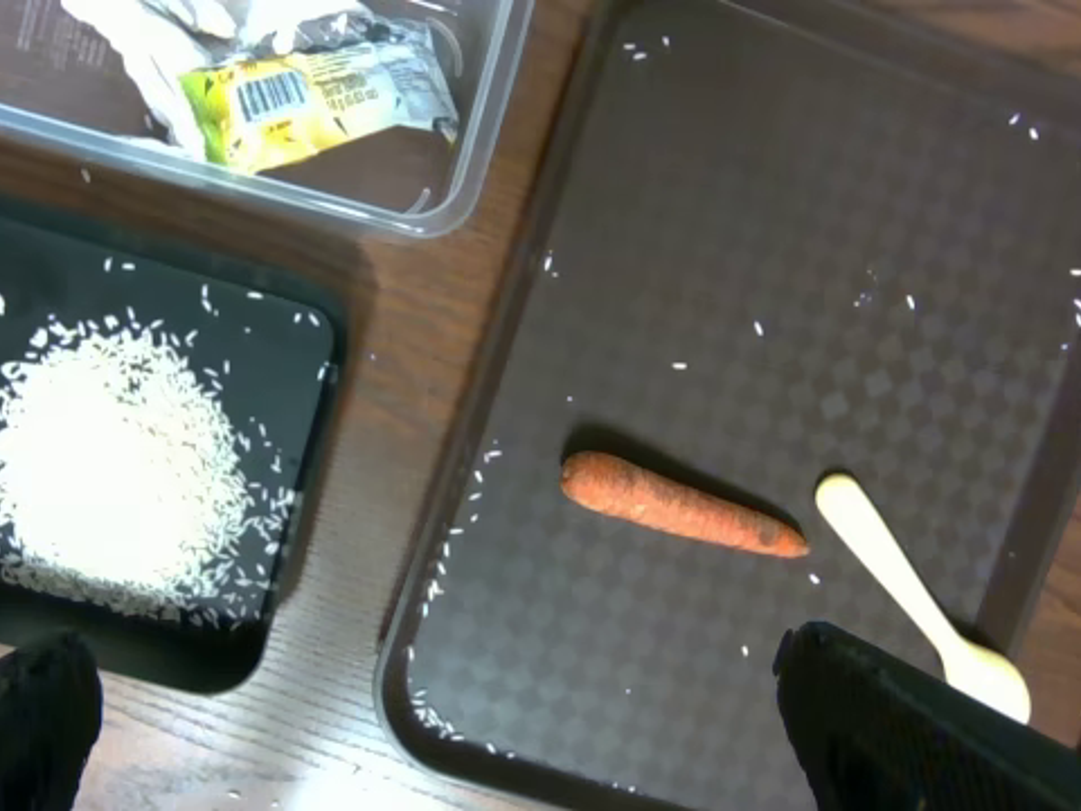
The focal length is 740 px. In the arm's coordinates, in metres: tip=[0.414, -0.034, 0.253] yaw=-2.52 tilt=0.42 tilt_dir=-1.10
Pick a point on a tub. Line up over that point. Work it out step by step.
Tub: pixel (474, 136)
Going straight down, the gripper lands at: (393, 454)
Offset right in the picture ≈ 0.037 m
Offset up in the picture ≈ 0.151 m
Picture right, in the arm's axes = (cos(yaw), sin(yaw)) = (cos(-2.52), sin(-2.52)) = (-0.813, -0.582)
Picture up, in the arm's axes = (-sin(yaw), cos(yaw)) = (0.582, -0.813)
Move = offset right * picture right + offset up * picture up = 0.037 * (-0.813, -0.582) + 0.151 * (0.582, -0.813) = (0.058, -0.144) m
Goal = tip + move = (0.414, -0.034) + (0.058, -0.144) = (0.472, -0.178) m
Length of the move = sqrt(0.058^2 + (-0.144)^2) = 0.155 m
Lined up before moving (within 0.02 m)? 0.155 >= 0.02, so no
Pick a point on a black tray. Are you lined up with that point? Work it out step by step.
Black tray: pixel (298, 339)
Going straight down, the gripper lands at: (393, 454)
Offset right in the picture ≈ -0.046 m
Offset up in the picture ≈ 0.055 m
Picture right, in the arm's axes = (cos(yaw), sin(yaw)) = (cos(-2.52), sin(-2.52)) = (-0.813, -0.582)
Picture up, in the arm's axes = (-sin(yaw), cos(yaw)) = (0.582, -0.813)
Move = offset right * picture right + offset up * picture up = -0.046 * (-0.813, -0.582) + 0.055 * (0.582, -0.813) = (0.069, -0.018) m
Goal = tip + move = (0.414, -0.034) + (0.069, -0.018) = (0.483, -0.052) m
Length of the move = sqrt(0.069^2 + (-0.018)^2) = 0.071 m
Lined up (within 0.02 m)? 0.071 >= 0.02, so no
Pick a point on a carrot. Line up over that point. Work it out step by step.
Carrot: pixel (681, 508)
Going straight down, the gripper lands at: (393, 454)
Offset right in the picture ≈ 0.134 m
Offset up in the picture ≈ -0.022 m
Picture right, in the arm's axes = (cos(yaw), sin(yaw)) = (cos(-2.52), sin(-2.52)) = (-0.813, -0.582)
Picture up, in the arm's axes = (-sin(yaw), cos(yaw)) = (0.582, -0.813)
Move = offset right * picture right + offset up * picture up = 0.134 * (-0.813, -0.582) + (-0.022) * (0.582, -0.813) = (-0.122, -0.060) m
Goal = tip + move = (0.414, -0.034) + (-0.122, -0.060) = (0.292, -0.094) m
Length of the move = sqrt((-0.122)^2 + (-0.060)^2) = 0.136 m
Lined up before moving (within 0.02 m)? 0.136 >= 0.02, so no
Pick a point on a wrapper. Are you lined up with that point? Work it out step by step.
Wrapper: pixel (318, 102)
Going straight down, the gripper lands at: (393, 454)
Offset right in the picture ≈ -0.032 m
Offset up in the picture ≈ 0.146 m
Picture right, in the arm's axes = (cos(yaw), sin(yaw)) = (cos(-2.52), sin(-2.52)) = (-0.813, -0.582)
Picture up, in the arm's axes = (-sin(yaw), cos(yaw)) = (0.582, -0.813)
Move = offset right * picture right + offset up * picture up = -0.032 * (-0.813, -0.582) + 0.146 * (0.582, -0.813) = (0.111, -0.100) m
Goal = tip + move = (0.414, -0.034) + (0.111, -0.100) = (0.525, -0.134) m
Length of the move = sqrt(0.111^2 + (-0.100)^2) = 0.149 m
Lined up (within 0.02 m)? 0.149 >= 0.02, so no
